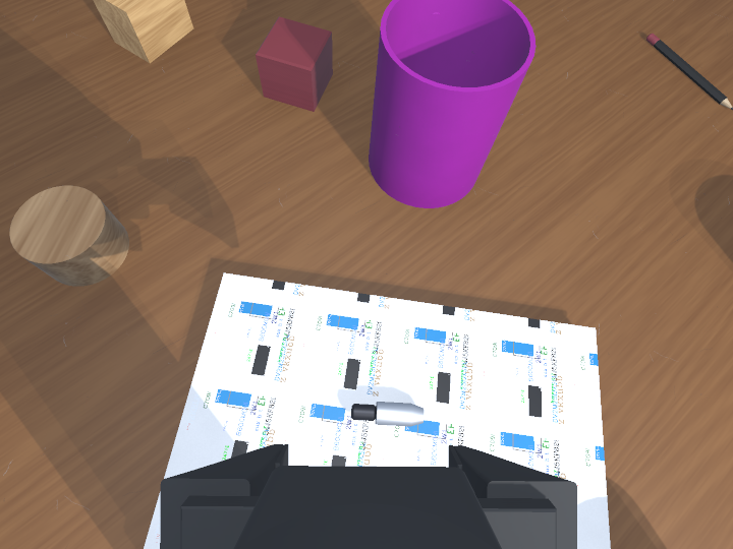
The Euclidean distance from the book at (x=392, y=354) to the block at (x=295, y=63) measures 21.9 cm.
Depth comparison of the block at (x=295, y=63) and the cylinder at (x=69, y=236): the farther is the block.
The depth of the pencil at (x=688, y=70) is 40.5 cm.
